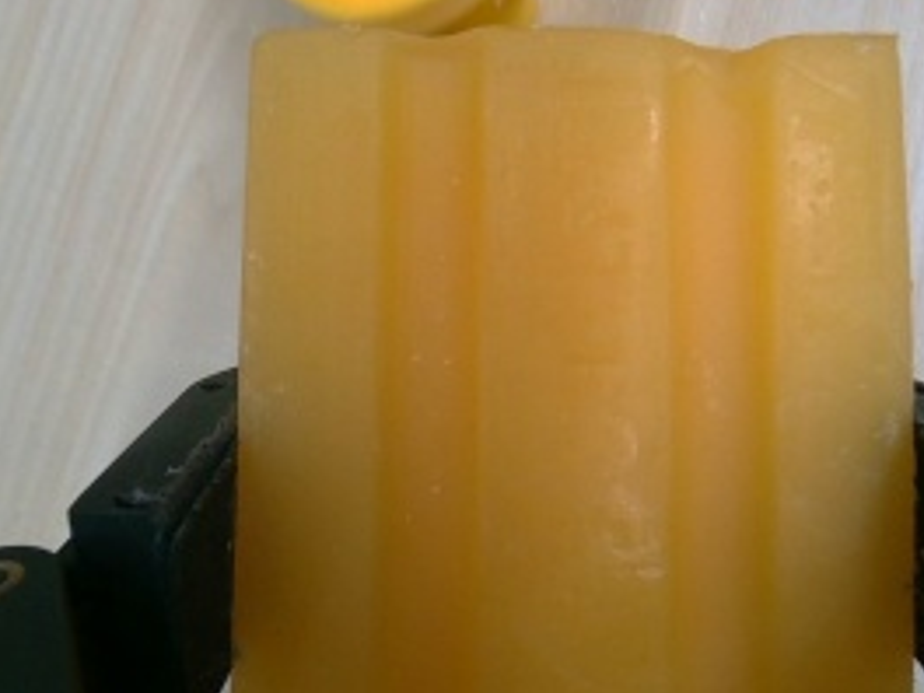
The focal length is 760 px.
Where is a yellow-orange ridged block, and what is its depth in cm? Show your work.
Pixel: (575, 544)
Opposite edges: (243, 405), (908, 405)
Size in the image = 908 - 243 = 665 px
Physical size ≈ 6.6 cm
Depth = focal length × physical size / size in the image = 760 × 6.6 / 665 = 7.5 cm
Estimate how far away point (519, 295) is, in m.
0.072
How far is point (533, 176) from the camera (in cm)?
7.3
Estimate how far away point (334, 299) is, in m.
0.074
